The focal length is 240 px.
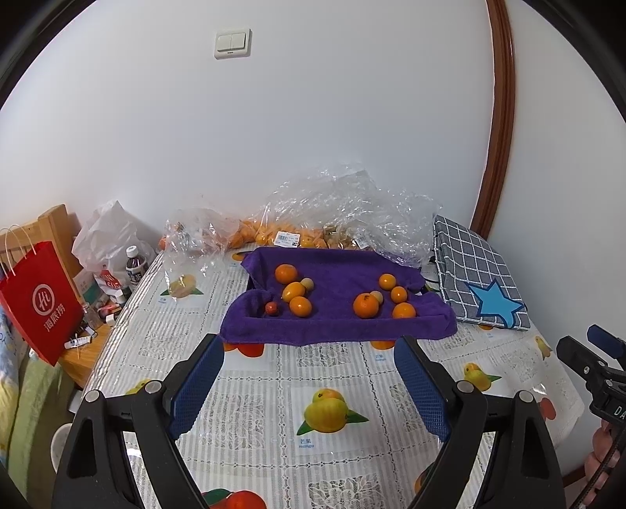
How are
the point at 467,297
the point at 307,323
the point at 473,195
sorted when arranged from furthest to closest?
the point at 473,195 > the point at 467,297 > the point at 307,323

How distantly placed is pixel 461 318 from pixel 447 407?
0.407 metres

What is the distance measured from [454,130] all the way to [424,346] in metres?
0.618

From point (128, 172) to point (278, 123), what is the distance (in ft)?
1.500

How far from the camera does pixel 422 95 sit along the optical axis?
474mm

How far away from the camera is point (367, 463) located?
20.1 centimetres

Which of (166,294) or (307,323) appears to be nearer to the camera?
(307,323)

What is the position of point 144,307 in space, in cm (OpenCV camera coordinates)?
(-30.6, 6.6, 36.7)

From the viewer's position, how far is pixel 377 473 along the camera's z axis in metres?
0.189

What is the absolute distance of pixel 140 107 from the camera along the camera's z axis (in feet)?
1.359

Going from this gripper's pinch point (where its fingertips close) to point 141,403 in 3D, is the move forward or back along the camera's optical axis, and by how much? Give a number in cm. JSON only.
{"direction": "back", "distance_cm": 7.4}

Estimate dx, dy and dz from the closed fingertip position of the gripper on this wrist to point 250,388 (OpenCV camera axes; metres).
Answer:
(-0.076, 0.115, 0.147)

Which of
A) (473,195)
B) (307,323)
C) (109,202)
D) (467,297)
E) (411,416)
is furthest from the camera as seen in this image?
(473,195)

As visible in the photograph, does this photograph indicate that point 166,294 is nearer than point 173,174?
Yes

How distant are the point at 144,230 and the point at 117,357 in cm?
48.8

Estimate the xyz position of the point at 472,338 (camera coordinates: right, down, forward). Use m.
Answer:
(0.300, 0.123, 0.357)

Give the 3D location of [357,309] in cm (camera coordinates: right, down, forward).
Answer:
(7.9, 6.1, 38.3)

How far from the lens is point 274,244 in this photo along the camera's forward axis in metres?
0.557

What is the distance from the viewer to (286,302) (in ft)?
1.325

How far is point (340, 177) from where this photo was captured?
59.7 centimetres

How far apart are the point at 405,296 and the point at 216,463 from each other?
398 mm

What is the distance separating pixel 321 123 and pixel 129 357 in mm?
636

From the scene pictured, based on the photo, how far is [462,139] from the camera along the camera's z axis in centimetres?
54.2

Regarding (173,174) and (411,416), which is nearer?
(411,416)

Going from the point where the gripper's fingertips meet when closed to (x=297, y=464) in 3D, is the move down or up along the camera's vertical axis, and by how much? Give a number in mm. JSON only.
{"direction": "down", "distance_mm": 175}

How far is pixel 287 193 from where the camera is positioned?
567 mm

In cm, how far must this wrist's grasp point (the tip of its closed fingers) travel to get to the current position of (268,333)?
22.2
